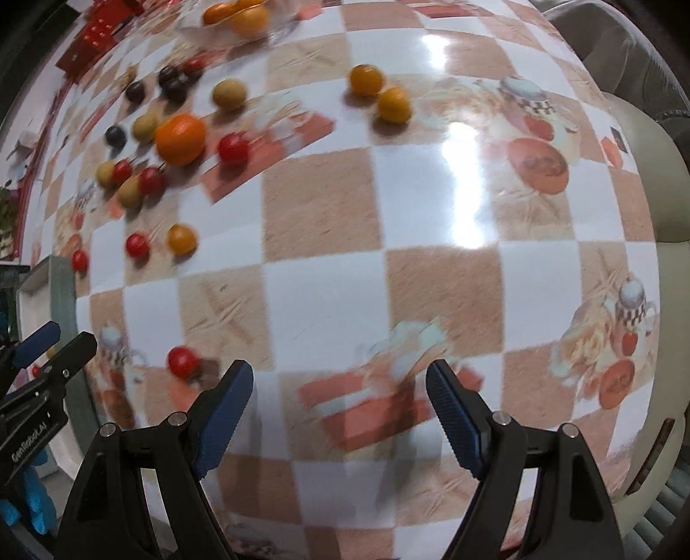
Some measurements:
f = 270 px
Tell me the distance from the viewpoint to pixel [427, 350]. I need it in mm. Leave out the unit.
136
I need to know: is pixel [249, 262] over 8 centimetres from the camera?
yes
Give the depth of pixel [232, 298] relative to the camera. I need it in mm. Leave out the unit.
149
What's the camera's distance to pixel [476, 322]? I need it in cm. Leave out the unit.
13.3
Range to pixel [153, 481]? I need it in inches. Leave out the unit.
5.9
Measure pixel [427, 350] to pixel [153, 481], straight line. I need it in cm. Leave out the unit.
27.4
